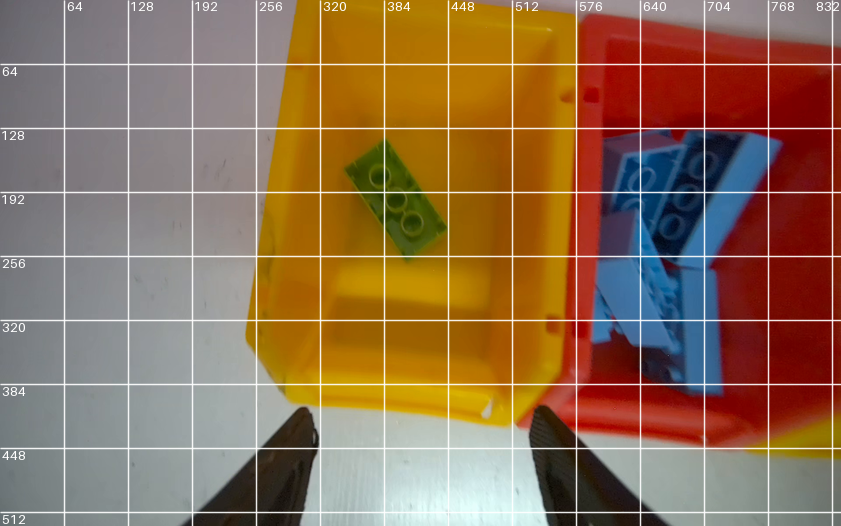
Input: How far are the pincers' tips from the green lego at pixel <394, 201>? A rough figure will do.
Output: 11 centimeters
